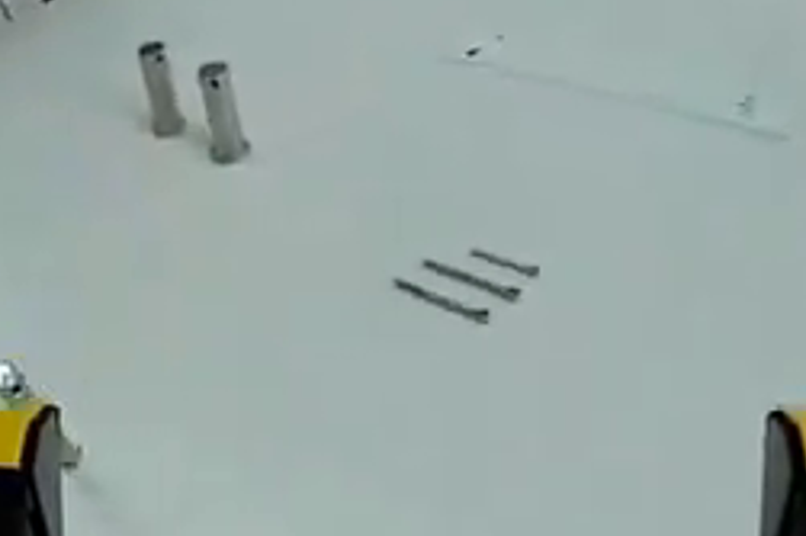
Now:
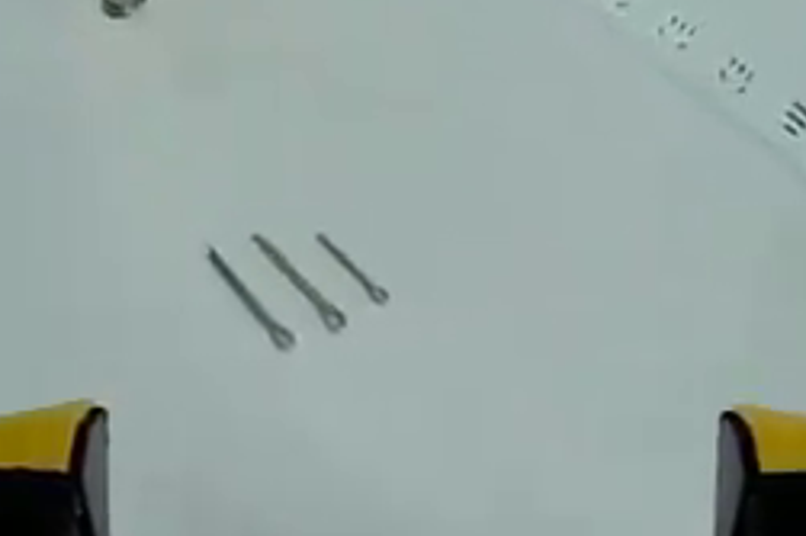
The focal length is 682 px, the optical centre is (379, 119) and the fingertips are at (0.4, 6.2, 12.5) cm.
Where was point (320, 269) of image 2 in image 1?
[483, 269]
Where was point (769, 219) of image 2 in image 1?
[754, 163]
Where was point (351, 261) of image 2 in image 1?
[501, 259]
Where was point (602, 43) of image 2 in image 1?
[592, 103]
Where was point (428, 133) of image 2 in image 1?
[508, 177]
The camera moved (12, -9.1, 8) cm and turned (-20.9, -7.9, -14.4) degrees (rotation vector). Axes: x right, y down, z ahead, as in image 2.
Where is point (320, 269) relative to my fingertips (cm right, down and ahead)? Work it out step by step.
In image 1: (483, 269)
Lens distortion: small
Without the rotation = (483, 269) rotated by (20.9, 7.9, 14.4) degrees = (569, 54)
Disparity in x = 569 - 320 = 249 px
Pixels from centre = 569 - 379 = 190 px
Depth = (focal length * move right - pixels from centre * move ahead) / disparity = (682 * 12 - 190 * 8) / 249 = (8184 - 1520) / 249 = 6664 / 249 = 26.8 cm
Right of the camera: about -2.4 cm
Down from the camera: about 6.0 cm
From the fingertips = (right, down, depth) - fingertips = (-2.4, 6.0, 26.8) - (0.4, 6.2, 12.5) = (-2.8, -0.2, 14.3) cm
Would the fingertips close on that exact spot? no
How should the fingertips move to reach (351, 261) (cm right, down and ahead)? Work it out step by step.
In image 1: (501, 259)
Lens distortion: small
Without the rotation = (501, 259) rotated by (20.9, 7.9, 14.4) degrees = (590, 49)
Disparity in x = 590 - 351 = 239 px
Pixels from centre = 590 - 379 = 211 px
Depth = (focal length * move right - pixels from centre * move ahead) / disparity = (682 * 12 - 211 * 8) / 239 = (8184 - 1688) / 239 = 6496 / 239 = 27.2 cm
Right of the camera = (x - centre x) * depth / focal length = (351 - 379) * 27.2 / 682 = -1.1 cm
Down from the camera = (y - centre y) * depth / focal length = (261 - 119) * 27.2 / 682 = 5.7 cm
From the fingertips = (right, down, depth) - fingertips = (-1.1, 5.7, 27.2) - (0.4, 6.2, 12.5) = (-1.5, -0.5, 14.7) cm
Would the fingertips close on that exact spot? no
